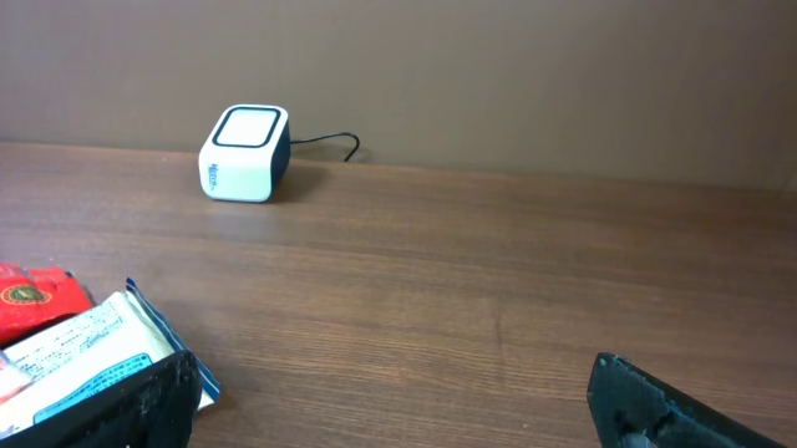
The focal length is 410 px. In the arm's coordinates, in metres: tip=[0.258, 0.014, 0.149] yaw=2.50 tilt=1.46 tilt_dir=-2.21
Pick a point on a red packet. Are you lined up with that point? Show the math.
Red packet: at (42, 296)
Going straight down, the gripper lands: below the image
Offset right in the image ≈ -0.265 m
Offset up in the image ≈ 0.166 m
Image right, in the arm's axes = (cos(yaw), sin(yaw)) = (cos(2.50), sin(2.50)) = (-0.801, 0.598)
Image up, in the arm's axes = (-sin(yaw), cos(yaw)) = (-0.598, -0.801)
Move = offset right · image right + offset up · image up = -0.265 · (-0.801, 0.598) + 0.166 · (-0.598, -0.801) = (0.113, -0.291) m
Target = tip + move = (0.258, 0.014) + (0.113, -0.291) = (0.371, -0.277) m
Distance to move = √(0.113² + (-0.291)²) = 0.312 m
Lined up (within 0.02 m)? 0.312 ≥ 0.02, so no
